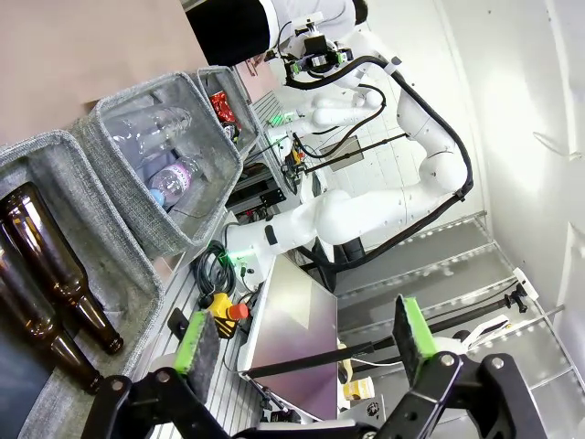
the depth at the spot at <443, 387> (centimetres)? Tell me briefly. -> From the viewpoint of this photo, the spot at <443, 387> is 8.5 centimetres away.
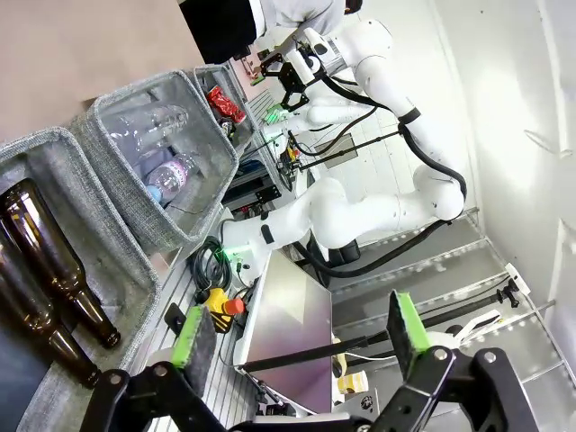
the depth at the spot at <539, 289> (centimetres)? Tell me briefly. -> From the viewpoint of this photo, the spot at <539, 289> is 248.2 centimetres away.
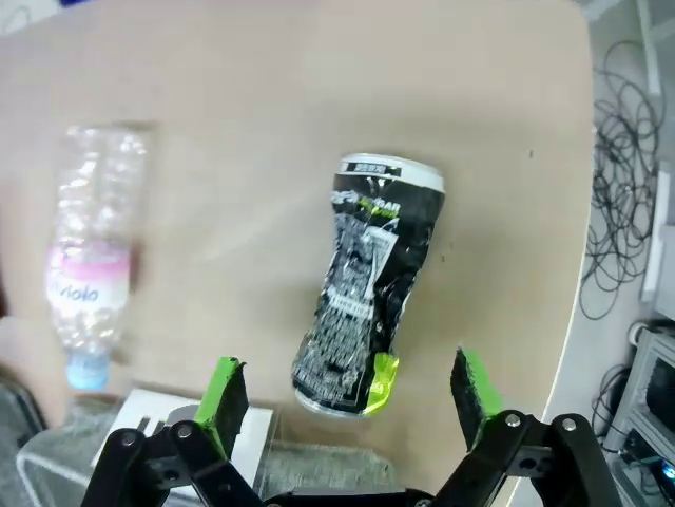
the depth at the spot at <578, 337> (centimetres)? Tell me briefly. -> From the viewpoint of this photo, the spot at <578, 337> is 108.1 centimetres away.
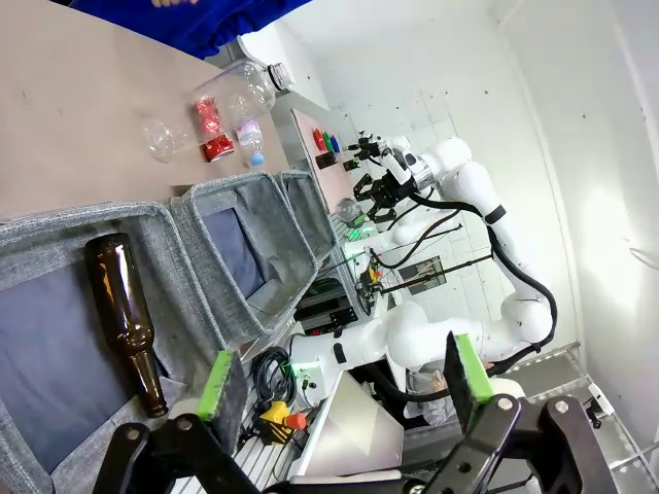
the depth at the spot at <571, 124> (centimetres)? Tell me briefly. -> From the viewpoint of this photo, the spot at <571, 124> is 226.5 centimetres away.
